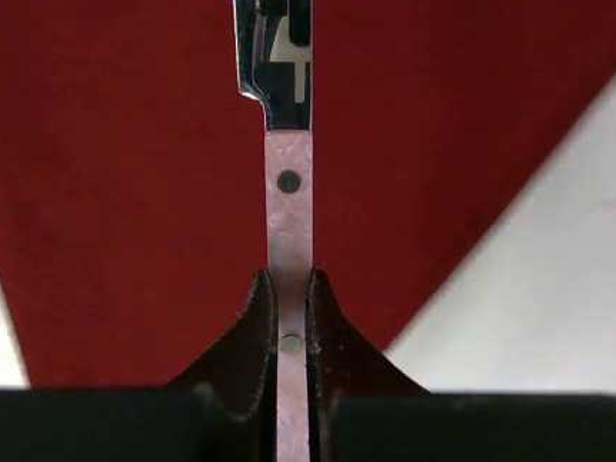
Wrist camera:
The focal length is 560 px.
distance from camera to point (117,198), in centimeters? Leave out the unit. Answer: 26.8
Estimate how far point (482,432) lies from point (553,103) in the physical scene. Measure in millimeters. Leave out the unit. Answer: 227
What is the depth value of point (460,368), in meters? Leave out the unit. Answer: 0.273
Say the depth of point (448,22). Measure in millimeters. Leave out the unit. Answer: 225
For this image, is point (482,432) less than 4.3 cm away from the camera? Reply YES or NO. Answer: YES.
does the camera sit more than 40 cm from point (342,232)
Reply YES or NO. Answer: NO.
